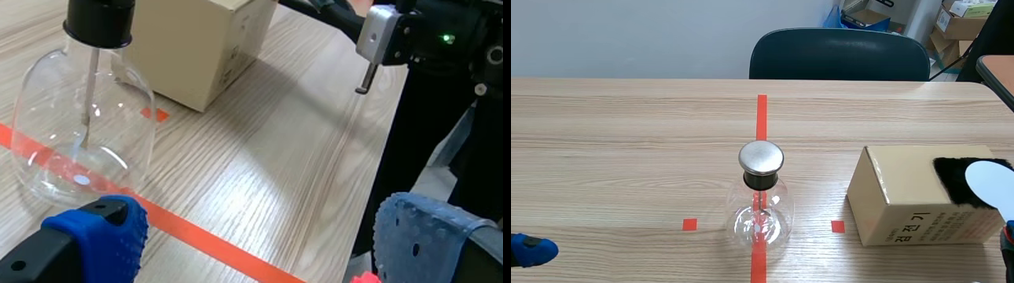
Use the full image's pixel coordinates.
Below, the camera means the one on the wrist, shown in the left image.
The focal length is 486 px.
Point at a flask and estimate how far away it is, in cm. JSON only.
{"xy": [81, 107], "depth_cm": 28.8}
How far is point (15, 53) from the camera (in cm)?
45.9
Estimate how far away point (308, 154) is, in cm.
46.3
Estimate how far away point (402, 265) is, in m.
0.120
